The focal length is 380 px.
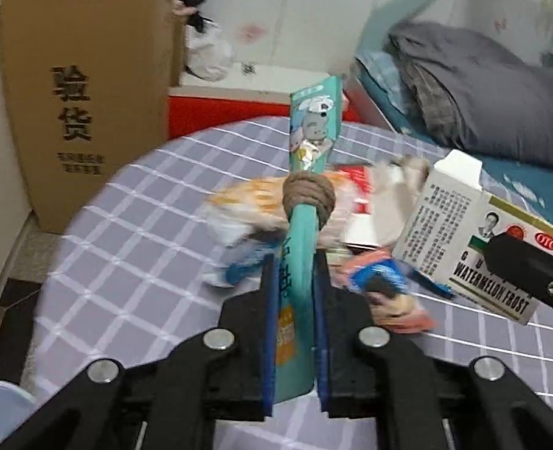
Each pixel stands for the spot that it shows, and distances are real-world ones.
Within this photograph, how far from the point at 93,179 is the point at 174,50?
51.9cm

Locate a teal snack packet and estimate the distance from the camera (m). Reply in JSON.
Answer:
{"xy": [298, 271], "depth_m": 0.123}

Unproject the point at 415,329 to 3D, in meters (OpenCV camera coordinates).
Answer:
(0.101, 0.080, 0.258)

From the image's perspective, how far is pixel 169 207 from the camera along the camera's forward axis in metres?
0.332

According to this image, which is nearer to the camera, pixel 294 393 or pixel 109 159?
pixel 294 393

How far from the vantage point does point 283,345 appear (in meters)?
0.114

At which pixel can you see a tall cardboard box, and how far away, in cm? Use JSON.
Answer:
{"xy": [87, 86], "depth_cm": 81.9}

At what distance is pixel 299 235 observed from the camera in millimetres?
133

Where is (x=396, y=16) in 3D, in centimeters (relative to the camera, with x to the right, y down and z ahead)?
(52.7, -89.8, 139.5)

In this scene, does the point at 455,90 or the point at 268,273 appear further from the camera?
the point at 455,90

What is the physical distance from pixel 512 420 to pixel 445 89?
1.227 metres

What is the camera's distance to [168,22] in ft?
3.017

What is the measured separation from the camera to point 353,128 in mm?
508

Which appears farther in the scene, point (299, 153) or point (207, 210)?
point (207, 210)

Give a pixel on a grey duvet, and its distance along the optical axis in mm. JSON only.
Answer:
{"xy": [488, 92], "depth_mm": 1036}

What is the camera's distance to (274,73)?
4.851 feet

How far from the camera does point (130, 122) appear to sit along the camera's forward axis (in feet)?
2.990

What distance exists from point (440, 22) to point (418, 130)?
0.720 metres

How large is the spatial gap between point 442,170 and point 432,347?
0.539ft

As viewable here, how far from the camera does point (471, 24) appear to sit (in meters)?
1.439
